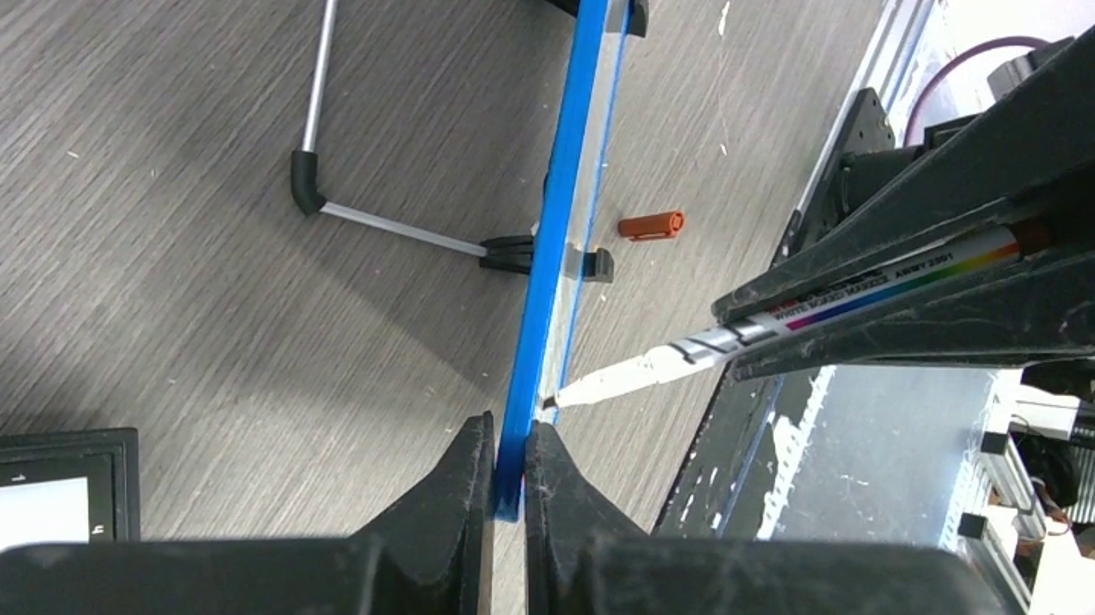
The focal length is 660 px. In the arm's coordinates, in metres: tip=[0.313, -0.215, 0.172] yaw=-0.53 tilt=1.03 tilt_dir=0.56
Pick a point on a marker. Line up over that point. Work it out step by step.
Marker: pixel (993, 247)
Spot straight below the gripper: (279, 395)
Error right in the image ~ 0.093 m
Error up in the image ~ 0.043 m
Image right, in the arm's axes = (cos(yaw), sin(yaw)) = (cos(-0.53), sin(-0.53)) = (0.863, -0.506)
Image up, in the arm's axes = (-sin(yaw), cos(yaw)) = (0.506, 0.863)
Move = error right * image right + error up * image up = 0.093 * (0.863, -0.506) + 0.043 * (0.506, 0.863) = (0.102, -0.010) m
Target = tip + move = (0.313, -0.215) + (0.102, -0.010) = (0.415, -0.225) m
Length of the move = sqrt(0.102**2 + (-0.010)**2) = 0.102 m
Lined up before the move (within 0.02 m)? 0.102 >= 0.02, so no
